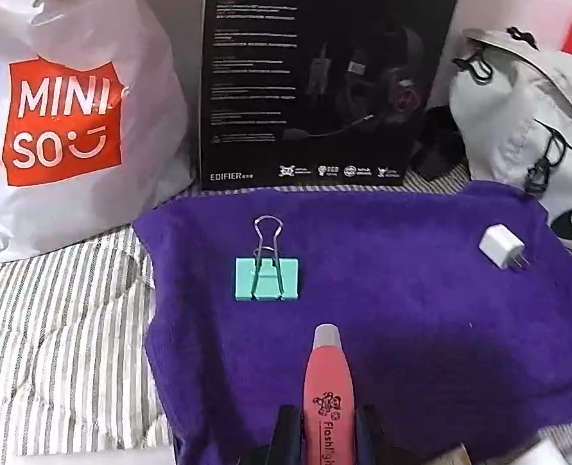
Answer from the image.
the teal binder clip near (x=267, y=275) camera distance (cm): 26.0
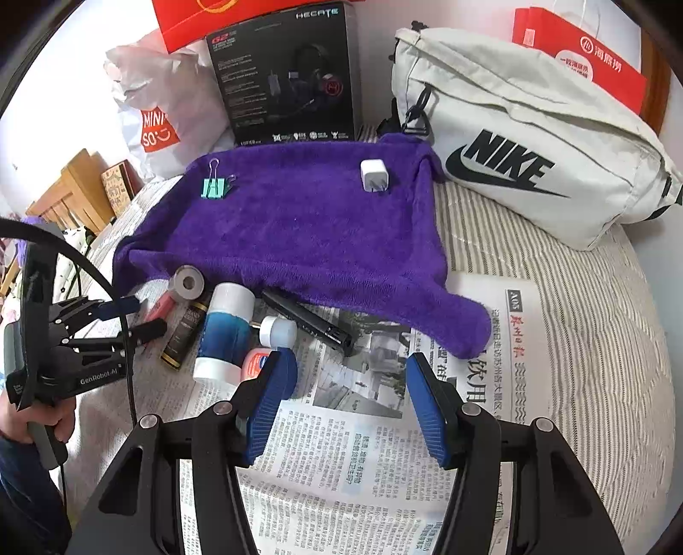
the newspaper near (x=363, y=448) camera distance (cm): 14.6
